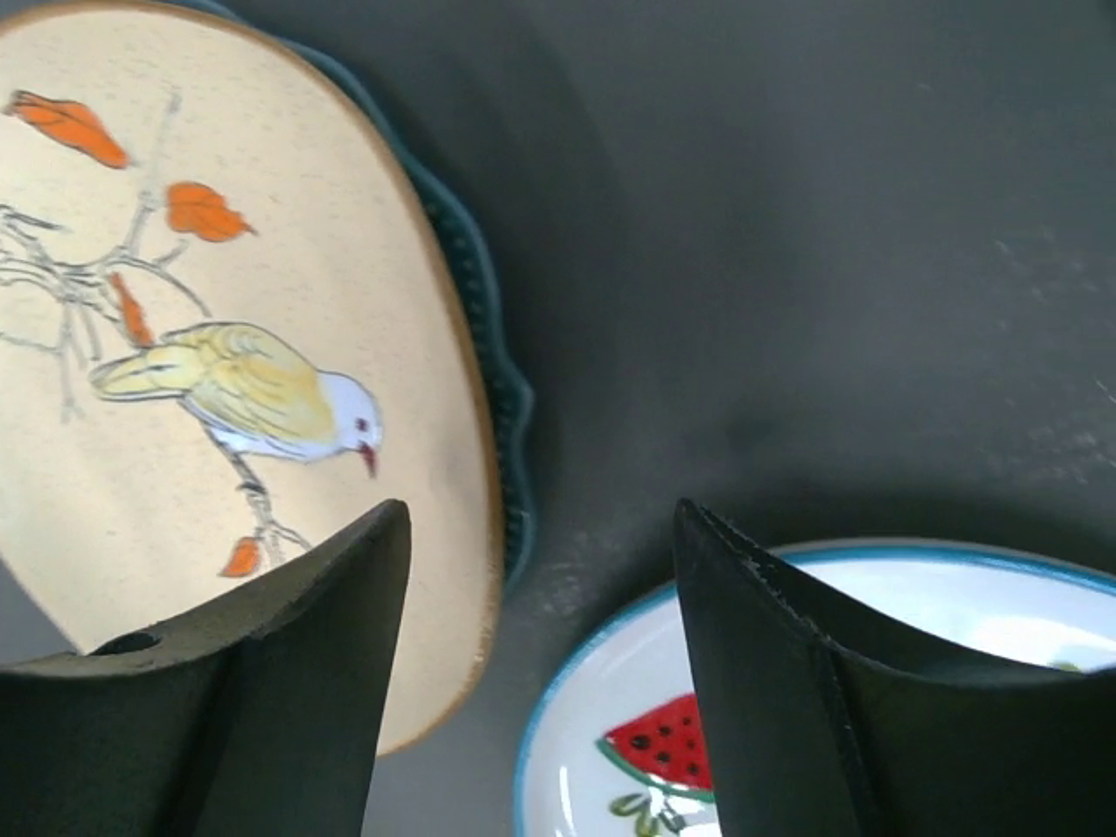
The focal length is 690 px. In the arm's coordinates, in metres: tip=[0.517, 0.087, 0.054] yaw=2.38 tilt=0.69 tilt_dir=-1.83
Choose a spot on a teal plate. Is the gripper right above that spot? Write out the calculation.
Teal plate: at (510, 393)
Spot straight below the gripper: (587, 471)
Gap right in the picture ≈ -0.011 m
Gap up in the picture ≈ 0.024 m
Picture right, in the arm's axes = (cos(yaw), sin(yaw)) = (cos(2.38), sin(2.38)) = (-0.724, 0.690)
Picture up, in the arm's axes = (-sin(yaw), cos(yaw)) = (-0.690, -0.724)
Move = gap right * picture right + gap up * picture up = -0.011 * (-0.724, 0.690) + 0.024 * (-0.690, -0.724) = (-0.009, -0.025) m
Goal = tip + move = (0.517, 0.087) + (-0.009, -0.025) = (0.508, 0.062) m
Distance to move = sqrt((-0.009)^2 + (-0.025)^2) = 0.027 m
Lined up (within 0.02 m)? 0.027 >= 0.02, so no
